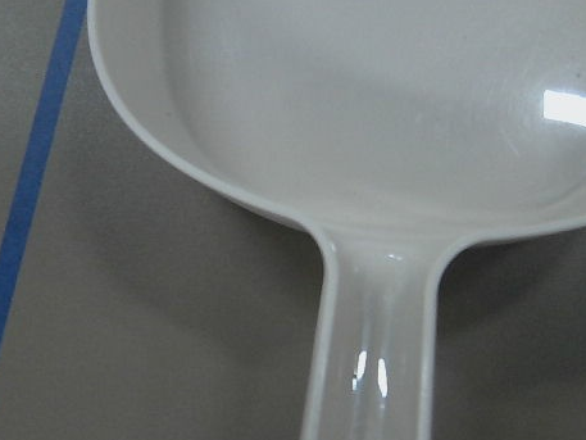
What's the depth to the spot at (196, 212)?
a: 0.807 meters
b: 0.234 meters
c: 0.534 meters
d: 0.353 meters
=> b
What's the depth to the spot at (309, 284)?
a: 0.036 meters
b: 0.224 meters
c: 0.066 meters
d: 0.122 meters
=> b
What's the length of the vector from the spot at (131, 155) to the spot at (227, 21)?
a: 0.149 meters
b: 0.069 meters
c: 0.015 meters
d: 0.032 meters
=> b
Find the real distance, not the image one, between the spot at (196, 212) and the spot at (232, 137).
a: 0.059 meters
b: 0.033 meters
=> b
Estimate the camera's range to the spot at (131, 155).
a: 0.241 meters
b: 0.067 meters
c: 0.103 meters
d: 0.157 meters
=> a
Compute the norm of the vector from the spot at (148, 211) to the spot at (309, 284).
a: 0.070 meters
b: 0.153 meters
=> a
